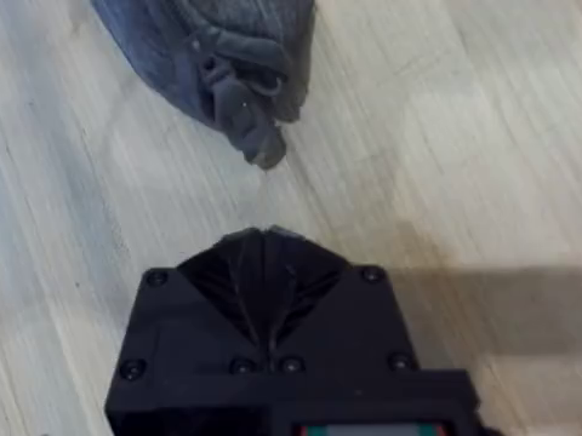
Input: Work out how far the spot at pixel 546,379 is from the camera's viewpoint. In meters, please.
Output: Its depth is about 0.190 m.
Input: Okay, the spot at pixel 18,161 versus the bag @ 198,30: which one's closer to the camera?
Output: The bag @ 198,30, by the look of it.
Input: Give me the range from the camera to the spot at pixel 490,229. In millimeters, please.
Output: Its depth is about 194 mm.
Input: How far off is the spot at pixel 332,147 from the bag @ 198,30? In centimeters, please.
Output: About 7.8 cm, straight-line.
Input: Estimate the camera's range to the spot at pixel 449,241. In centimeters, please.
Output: Approximately 19.6 cm.
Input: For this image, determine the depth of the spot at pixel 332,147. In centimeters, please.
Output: Its depth is about 20.4 cm.
